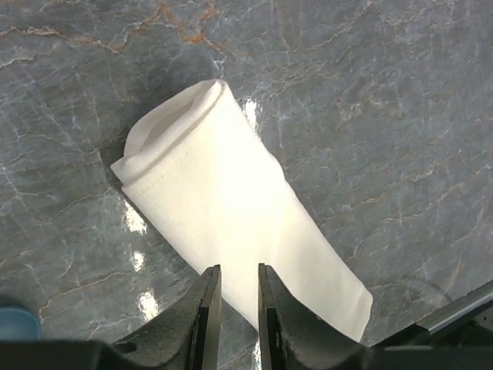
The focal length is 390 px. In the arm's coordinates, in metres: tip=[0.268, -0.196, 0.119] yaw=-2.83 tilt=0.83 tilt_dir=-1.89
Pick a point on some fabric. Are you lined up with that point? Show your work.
Fabric: at (201, 176)
Spot straight below the gripper: (154, 227)
Gap right in the image ≈ 0.024 m
Gap up in the image ≈ 0.030 m
Image right, in the arm's axes = (cos(yaw), sin(yaw)) = (cos(-2.83), sin(-2.83)) = (-0.952, -0.307)
Image up, in the arm's axes = (-sin(yaw), cos(yaw)) = (0.307, -0.952)
Move = gap right × image right + gap up × image up = 0.024 × (-0.952, -0.307) + 0.030 × (0.307, -0.952) = (-0.014, -0.036) m
Target = tip + move = (0.268, -0.196) + (-0.014, -0.036) = (0.254, -0.232) m
Distance to move = √((-0.014)² + (-0.036)²) = 0.039 m
Lined up (within 0.02 m)? 0.039 ≥ 0.02, so no
